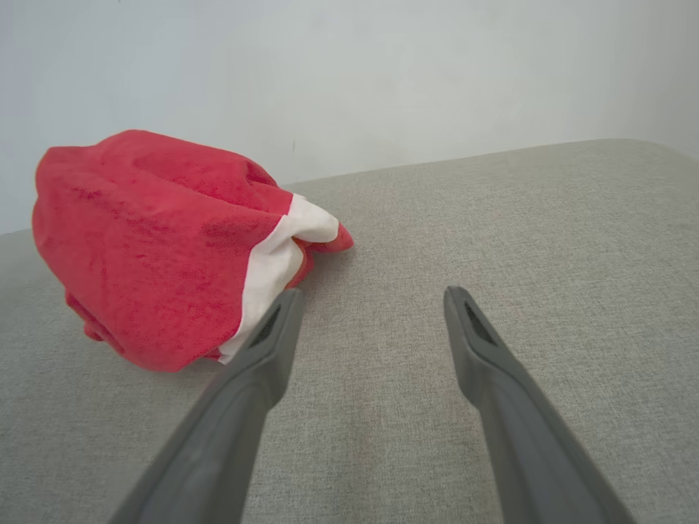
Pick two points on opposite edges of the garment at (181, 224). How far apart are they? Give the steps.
Real size: about 12.8 cm
Edge pixels: (102, 339), (231, 152)
Apparent size = sqrt((231 - 102)^2 + (339 - 152)^2) = 227 px
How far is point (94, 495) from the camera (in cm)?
16.9
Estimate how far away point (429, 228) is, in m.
0.295
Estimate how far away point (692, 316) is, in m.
0.197
